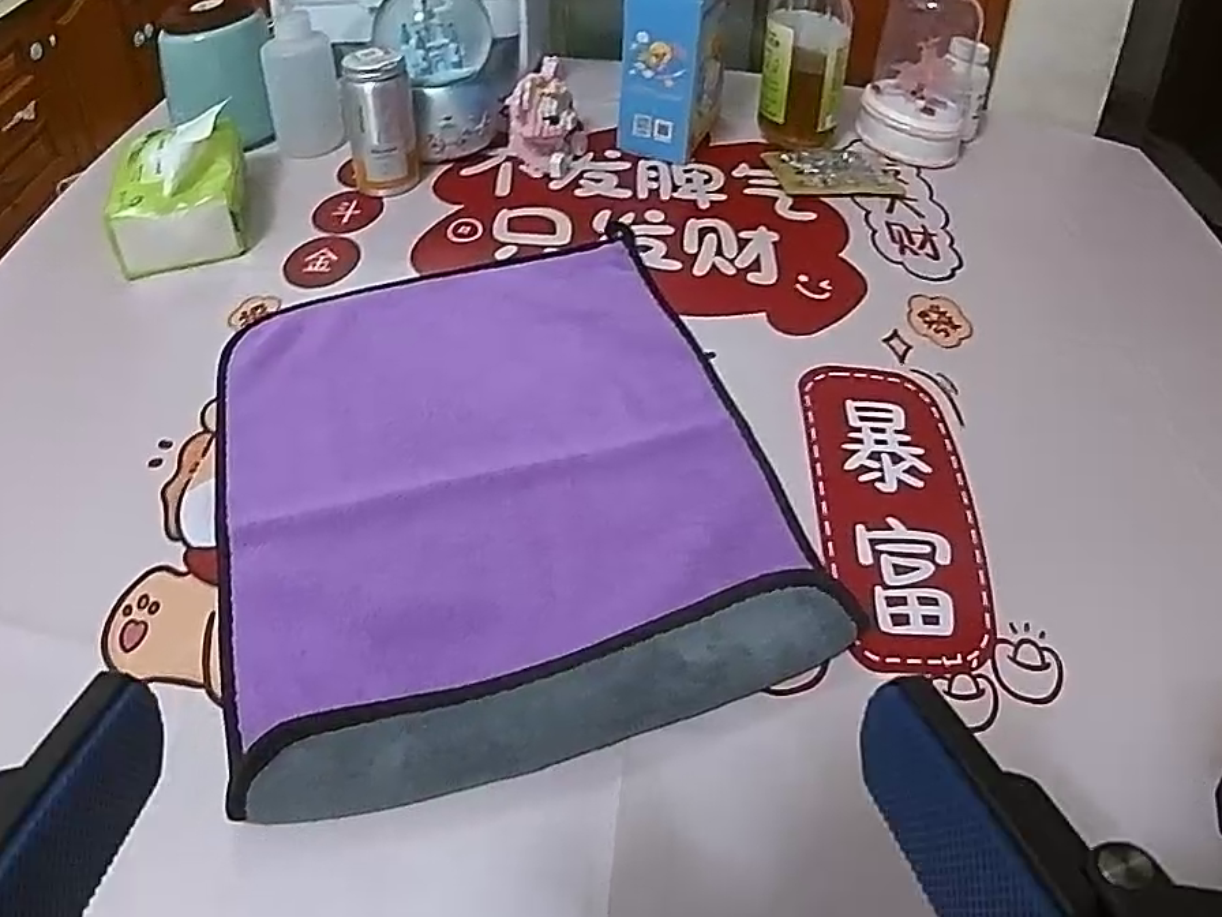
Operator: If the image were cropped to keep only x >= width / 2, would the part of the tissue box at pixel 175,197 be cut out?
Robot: Yes
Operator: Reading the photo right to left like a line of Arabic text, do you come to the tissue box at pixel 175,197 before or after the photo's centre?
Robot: After
